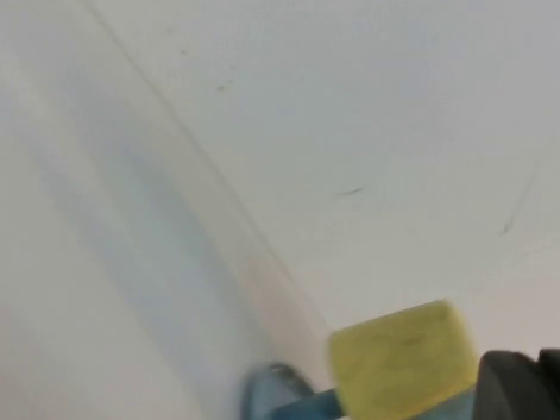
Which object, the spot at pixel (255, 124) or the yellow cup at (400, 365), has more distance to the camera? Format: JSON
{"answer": "spot at pixel (255, 124)"}
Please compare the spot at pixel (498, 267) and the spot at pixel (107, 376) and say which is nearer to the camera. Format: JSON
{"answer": "spot at pixel (107, 376)"}
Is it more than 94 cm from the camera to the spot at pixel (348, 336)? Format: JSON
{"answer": false}
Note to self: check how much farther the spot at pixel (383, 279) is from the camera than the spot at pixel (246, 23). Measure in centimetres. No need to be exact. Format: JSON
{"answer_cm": 13}
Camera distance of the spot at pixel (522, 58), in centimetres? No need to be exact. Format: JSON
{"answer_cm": 62}
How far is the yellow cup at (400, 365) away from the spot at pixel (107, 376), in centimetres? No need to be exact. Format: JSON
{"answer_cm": 21}
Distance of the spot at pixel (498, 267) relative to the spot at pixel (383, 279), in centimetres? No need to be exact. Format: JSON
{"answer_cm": 11}
